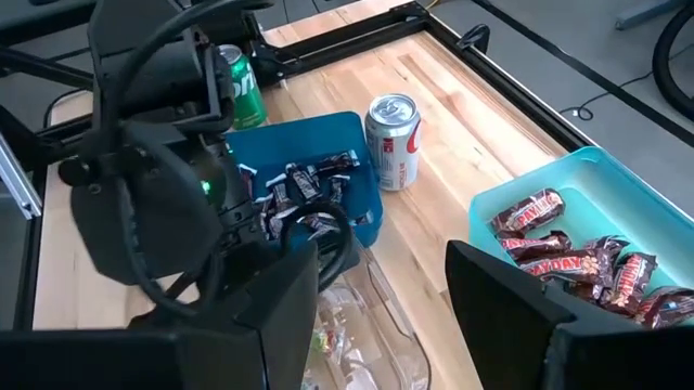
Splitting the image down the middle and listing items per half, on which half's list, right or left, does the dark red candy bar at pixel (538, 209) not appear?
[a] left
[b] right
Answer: a
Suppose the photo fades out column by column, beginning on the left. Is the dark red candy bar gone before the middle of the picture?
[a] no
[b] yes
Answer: a
